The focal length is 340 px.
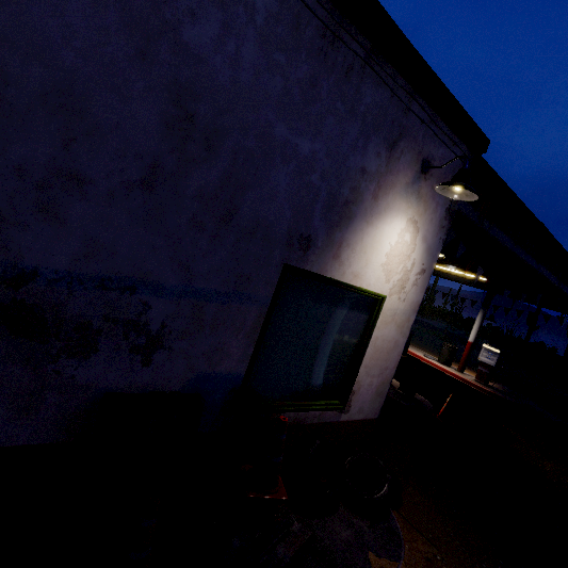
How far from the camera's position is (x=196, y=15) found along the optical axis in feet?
7.32

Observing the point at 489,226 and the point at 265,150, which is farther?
the point at 489,226

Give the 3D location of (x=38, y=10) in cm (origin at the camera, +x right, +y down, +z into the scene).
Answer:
(-135, -151, 180)

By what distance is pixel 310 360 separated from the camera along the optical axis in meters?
4.00

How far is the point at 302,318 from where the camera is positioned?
372 cm

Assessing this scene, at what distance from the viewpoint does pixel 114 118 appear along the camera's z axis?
2.15 metres

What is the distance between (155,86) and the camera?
7.30 ft

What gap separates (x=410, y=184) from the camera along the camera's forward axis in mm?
4061

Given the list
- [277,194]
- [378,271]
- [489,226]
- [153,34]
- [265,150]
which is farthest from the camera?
[489,226]

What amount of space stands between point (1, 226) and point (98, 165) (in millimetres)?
655

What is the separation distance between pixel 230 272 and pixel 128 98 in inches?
58.5

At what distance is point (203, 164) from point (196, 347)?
1.54 meters

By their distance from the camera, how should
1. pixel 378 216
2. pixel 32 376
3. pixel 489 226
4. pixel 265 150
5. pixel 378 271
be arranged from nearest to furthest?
pixel 32 376 → pixel 265 150 → pixel 378 216 → pixel 378 271 → pixel 489 226

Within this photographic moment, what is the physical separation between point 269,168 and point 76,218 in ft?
4.99

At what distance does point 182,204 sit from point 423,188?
10.1ft

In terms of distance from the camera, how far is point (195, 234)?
2.70 meters

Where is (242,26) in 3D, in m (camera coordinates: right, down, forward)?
(-0.31, -1.92, 2.42)

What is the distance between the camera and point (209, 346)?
3.09 meters

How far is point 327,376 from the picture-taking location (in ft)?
14.0

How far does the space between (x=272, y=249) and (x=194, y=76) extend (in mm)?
1518

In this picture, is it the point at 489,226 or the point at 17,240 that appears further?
the point at 489,226

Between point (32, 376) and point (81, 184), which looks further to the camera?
point (32, 376)

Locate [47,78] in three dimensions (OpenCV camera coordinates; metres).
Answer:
(-1.37, -1.19, 1.91)
